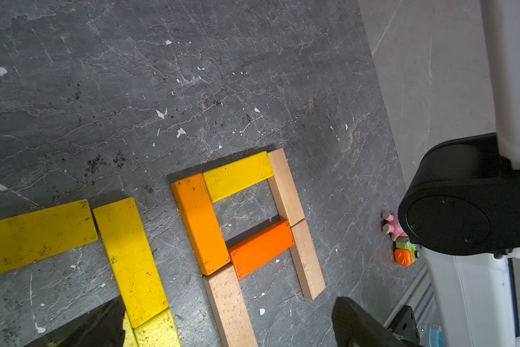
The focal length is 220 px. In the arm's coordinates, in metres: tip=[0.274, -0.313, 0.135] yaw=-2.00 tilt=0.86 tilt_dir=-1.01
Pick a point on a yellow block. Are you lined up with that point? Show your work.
Yellow block: pixel (229, 178)
Where the gripper would land if lowered vertically: (160, 281)
Gap right in the picture ~ 0.064 m
Gap up in the picture ~ 0.090 m
Picture right, in the arm's axes = (cos(yaw), sin(yaw)) = (cos(-2.00), sin(-2.00)) = (-0.416, -0.909)
Picture up, in the arm's axes = (-sin(yaw), cos(yaw)) = (0.909, -0.416)
Move = gap right * picture right + gap up * picture up = 0.064 * (-0.416, -0.909) + 0.090 * (0.909, -0.416) = (0.055, -0.096) m
Target = tip + move = (0.274, -0.313) + (0.055, -0.096) = (0.329, -0.409) m
Length of the move = sqrt(0.055**2 + (-0.096)**2) = 0.111 m
Lined up (within 0.02 m)? 0.111 >= 0.02, so no
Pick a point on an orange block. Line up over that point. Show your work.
Orange block: pixel (251, 253)
Where the gripper would land if lowered vertically: (160, 281)
Gap right in the picture ~ 0.094 m
Gap up in the picture ~ 0.019 m
Picture right, in the arm's axes = (cos(yaw), sin(yaw)) = (cos(-2.00), sin(-2.00)) = (-0.416, -0.909)
Picture up, in the arm's axes = (-sin(yaw), cos(yaw)) = (0.909, -0.416)
Move = gap right * picture right + gap up * picture up = 0.094 * (-0.416, -0.909) + 0.019 * (0.909, -0.416) = (-0.022, -0.093) m
Target = tip + move = (0.274, -0.313) + (-0.022, -0.093) = (0.252, -0.406) m
Length of the move = sqrt((-0.022)**2 + (-0.093)**2) = 0.096 m
Lined up before moving (within 0.02 m)? 0.096 >= 0.02, so no
